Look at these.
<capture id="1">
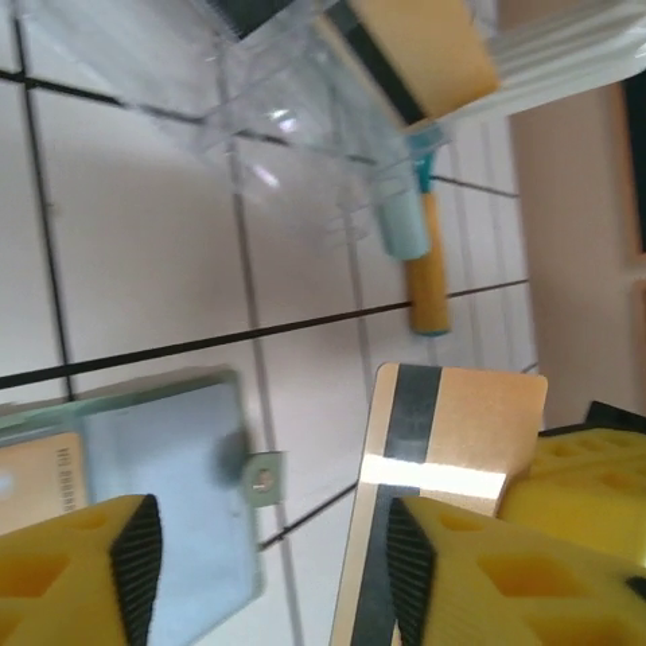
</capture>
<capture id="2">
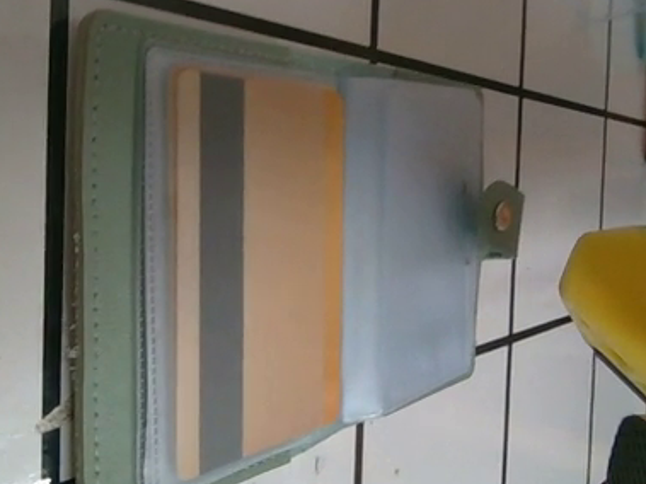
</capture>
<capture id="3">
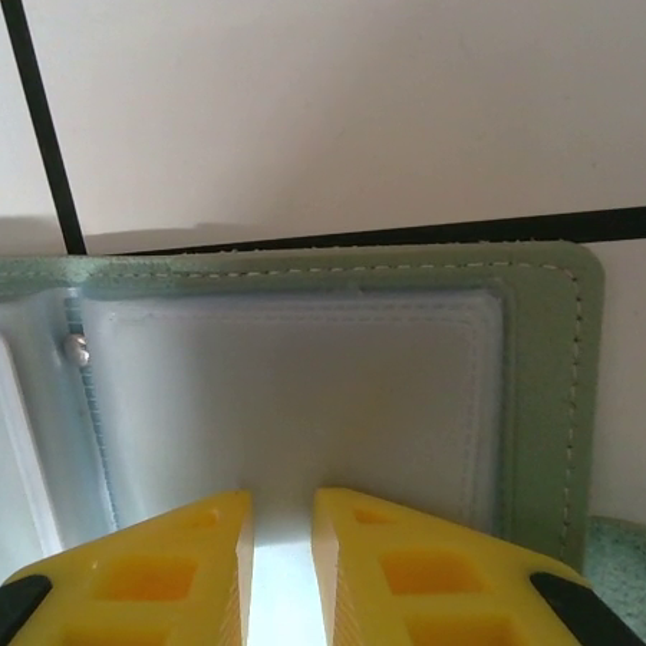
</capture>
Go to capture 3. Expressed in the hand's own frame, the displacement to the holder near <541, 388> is 3.4 cm right, 2.8 cm up and 0.4 cm back.
